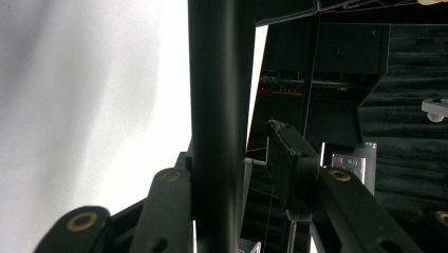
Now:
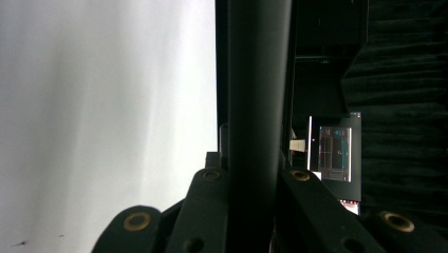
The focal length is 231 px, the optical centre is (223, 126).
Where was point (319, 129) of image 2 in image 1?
[332, 156]
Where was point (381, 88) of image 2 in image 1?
[400, 119]
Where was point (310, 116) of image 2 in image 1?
[323, 142]
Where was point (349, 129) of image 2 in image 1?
[363, 159]
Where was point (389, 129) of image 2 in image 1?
[406, 163]
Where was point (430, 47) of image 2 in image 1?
out of view
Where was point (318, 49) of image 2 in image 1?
[336, 75]
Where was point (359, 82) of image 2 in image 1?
[377, 112]
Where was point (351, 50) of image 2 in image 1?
[370, 79]
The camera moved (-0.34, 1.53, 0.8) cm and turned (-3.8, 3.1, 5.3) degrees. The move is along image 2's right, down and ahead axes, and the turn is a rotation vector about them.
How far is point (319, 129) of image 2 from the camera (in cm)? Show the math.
Match in image 1: (332, 156)
Lens distortion: small
Corrected for the turn = (332, 156) rotated by (3.8, -3.1, -5.3) degrees = (318, 131)
Parallax in y = 131 − 129 = 2 px, too small to triangulate
Depth ≈ 170.2 cm
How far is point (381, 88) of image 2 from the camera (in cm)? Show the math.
Match in image 1: (400, 119)
Lens distortion: small
Corrected for the turn = (400, 119) rotated by (3.8, -3.1, -5.3) degrees = (380, 89)
Parallax in x = 380 − 381 = -1 px, too small to triangulate
Depth ≈ 201.2 cm
